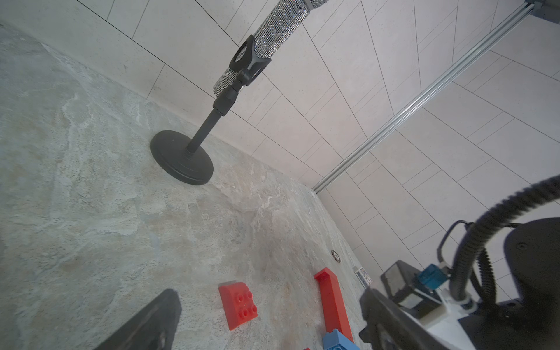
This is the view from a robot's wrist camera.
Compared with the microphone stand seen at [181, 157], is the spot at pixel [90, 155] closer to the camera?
Yes.
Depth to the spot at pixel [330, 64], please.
About 51.3 centimetres.
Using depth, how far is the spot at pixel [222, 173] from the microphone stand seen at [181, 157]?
About 10.2 centimetres.
